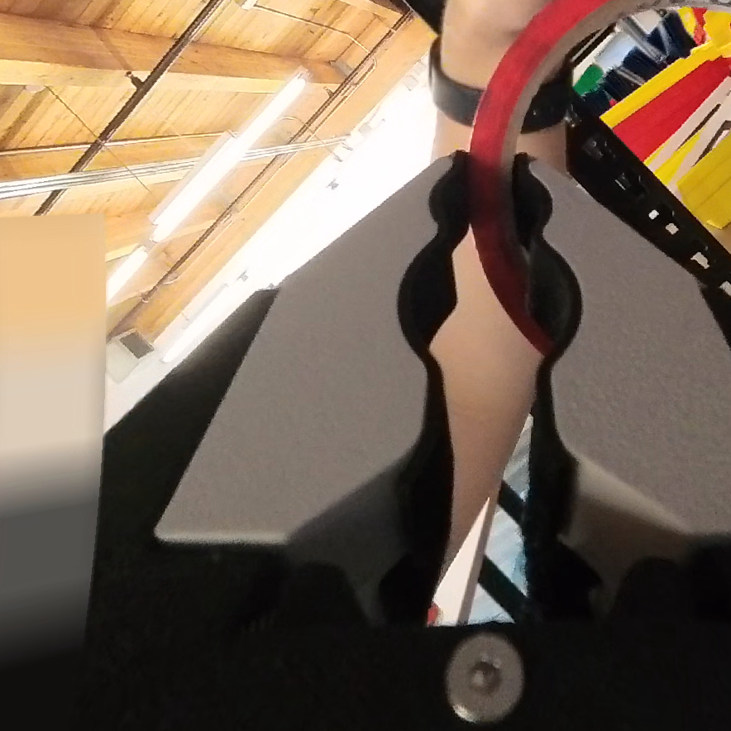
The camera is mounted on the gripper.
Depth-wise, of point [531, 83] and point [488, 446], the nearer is point [531, 83].
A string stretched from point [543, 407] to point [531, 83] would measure 70 mm.
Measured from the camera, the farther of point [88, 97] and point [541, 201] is point [88, 97].
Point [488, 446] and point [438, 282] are 303 mm apart.
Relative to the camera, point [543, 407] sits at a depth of 77 mm.
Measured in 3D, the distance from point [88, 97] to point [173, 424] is 4381 mm.
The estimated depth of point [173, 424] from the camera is 84 mm.
